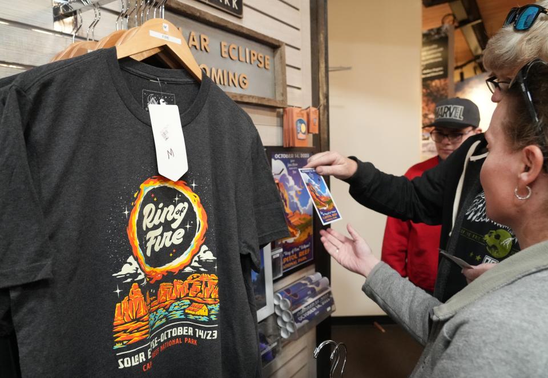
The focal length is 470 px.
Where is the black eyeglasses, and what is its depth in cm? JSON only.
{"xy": [448, 136], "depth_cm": 178.4}
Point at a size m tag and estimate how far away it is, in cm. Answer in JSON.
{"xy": [168, 141], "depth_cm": 82.3}
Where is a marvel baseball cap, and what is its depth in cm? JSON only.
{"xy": [456, 113], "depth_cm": 174.6}
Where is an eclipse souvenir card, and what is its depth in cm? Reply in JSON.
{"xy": [320, 196], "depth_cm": 113.6}
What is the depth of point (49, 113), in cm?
71.5
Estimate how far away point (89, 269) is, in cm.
75.2
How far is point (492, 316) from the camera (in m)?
0.59
